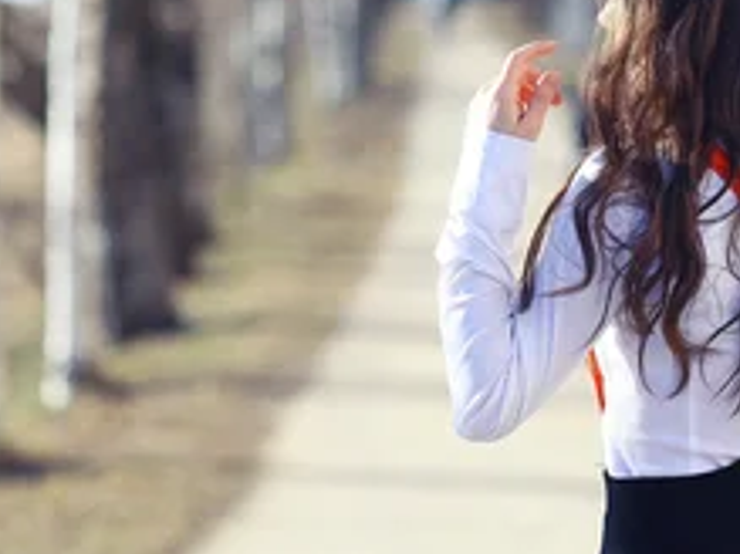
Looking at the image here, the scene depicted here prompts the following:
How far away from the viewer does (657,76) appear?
120 inches

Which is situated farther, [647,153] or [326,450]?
[326,450]

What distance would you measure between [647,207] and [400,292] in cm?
1999

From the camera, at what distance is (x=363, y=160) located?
3981cm

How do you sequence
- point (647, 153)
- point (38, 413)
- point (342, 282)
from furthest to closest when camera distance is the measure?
point (342, 282)
point (38, 413)
point (647, 153)

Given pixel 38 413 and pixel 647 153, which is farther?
pixel 38 413

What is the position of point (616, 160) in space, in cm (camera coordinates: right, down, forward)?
(26, -12, 305)

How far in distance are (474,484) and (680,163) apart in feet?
33.6

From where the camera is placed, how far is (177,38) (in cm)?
2159

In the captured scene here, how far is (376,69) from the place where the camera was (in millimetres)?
71415

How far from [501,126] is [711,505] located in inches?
18.1

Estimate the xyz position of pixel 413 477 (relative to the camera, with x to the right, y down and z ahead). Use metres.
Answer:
(0.21, 0.94, 13.53)

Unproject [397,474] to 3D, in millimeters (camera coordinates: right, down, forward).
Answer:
(127, 931, 13645)

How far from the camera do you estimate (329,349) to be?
62.1ft

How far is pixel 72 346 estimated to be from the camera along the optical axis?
16735mm

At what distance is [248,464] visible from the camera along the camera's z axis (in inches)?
553

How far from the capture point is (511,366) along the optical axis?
3.04m

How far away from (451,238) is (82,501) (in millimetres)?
9892

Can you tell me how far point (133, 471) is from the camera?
1379 centimetres

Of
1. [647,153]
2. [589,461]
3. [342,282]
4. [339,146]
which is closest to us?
[647,153]

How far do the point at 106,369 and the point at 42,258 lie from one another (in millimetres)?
5499

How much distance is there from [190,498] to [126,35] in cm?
535

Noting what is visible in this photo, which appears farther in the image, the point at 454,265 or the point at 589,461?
the point at 589,461
